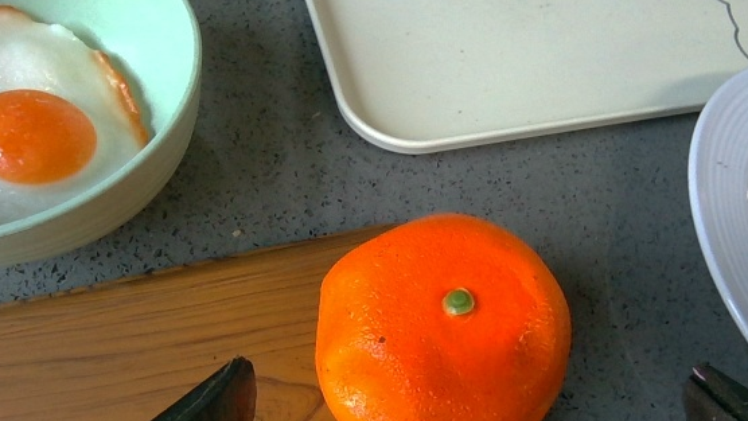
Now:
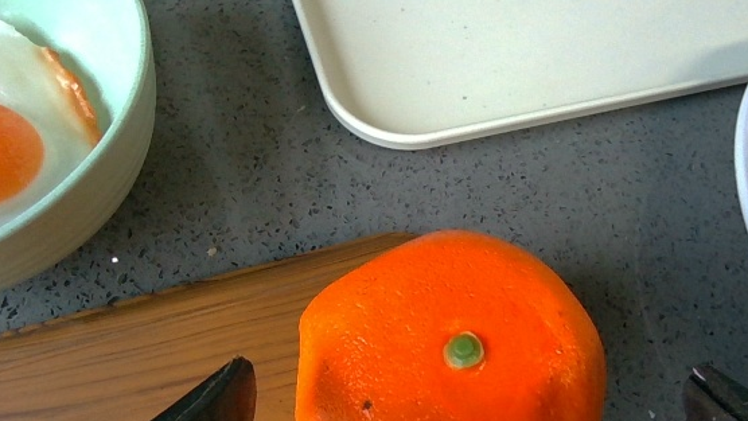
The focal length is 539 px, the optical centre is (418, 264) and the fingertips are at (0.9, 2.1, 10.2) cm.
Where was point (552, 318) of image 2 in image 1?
[528, 281]
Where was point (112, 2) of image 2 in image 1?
[166, 16]
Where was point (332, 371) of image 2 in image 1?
[354, 315]
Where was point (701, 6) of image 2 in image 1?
[669, 42]
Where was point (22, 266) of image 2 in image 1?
[71, 238]
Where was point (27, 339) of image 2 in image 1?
[79, 298]
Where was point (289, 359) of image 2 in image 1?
[304, 324]
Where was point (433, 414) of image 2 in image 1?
[433, 350]
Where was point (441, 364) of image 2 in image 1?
[440, 311]
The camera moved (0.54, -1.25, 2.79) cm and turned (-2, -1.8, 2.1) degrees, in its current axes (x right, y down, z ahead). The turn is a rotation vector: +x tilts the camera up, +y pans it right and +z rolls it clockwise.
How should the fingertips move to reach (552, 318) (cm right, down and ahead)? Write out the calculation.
In image 1: (528, 281)
Lens distortion: small
With the camera's turn undone = (528, 281) rotated by (2, 1.8, -2.1) degrees = (546, 258)
Shift in y = 258 - 318 = -60 px
Pixels from centre = 258 - 264 = -6 px
Depth = (focal length · move down - pixels from centre · move ahead) / shift = (539 · (-1.25) - (-6) · 2.79) / (-60) = (-673.75 - (-16.74)) / (-60) = -657.01 / (-60) = 11.0 cm
Right of the camera = (x - centre x) · depth / focal length = (552 - 418) · 11.0 / 539 = 2.7 cm
Down from the camera = (y - centre y) · depth / focal length = (318 - 264) · 11.0 / 539 = 1.1 cm
From the fingertips = (right, down, depth) - fingertips = (2.7, 1.1, 11.0) - (0.9, 2.1, 10.2) = (1.8, -1.0, 0.8) cm
If I closed now, would that point be between the fingertips? maybe
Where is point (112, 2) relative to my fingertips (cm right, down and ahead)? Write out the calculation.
In image 1: (166, 16)
Lens distortion: small
With the camera's turn undone = (166, 16) rotated by (2, 1.8, -2.1) degrees = (173, 6)
Shift in x = 173 - 112 = 61 px
Pixels from centre = 173 - 418 = -245 px
Depth = (focal length · move right - pixels from centre · move ahead) / shift = (539 · 0.54 - (-245) · 2.79) / 61 = (291.06 - (-683.55)) / 61 = 974.61 / 61 = 16.0 cm
Right of the camera ≈ -9.2 cm
Down from the camera ≈ -7.9 cm
From the fingertips = (right, down, depth) - fingertips = (-9.2, -7.9, 16.0) - (0.9, 2.1, 10.2) = (-10.1, -10.0, 5.8) cm
If I closed now, would that point be between the fingertips? no
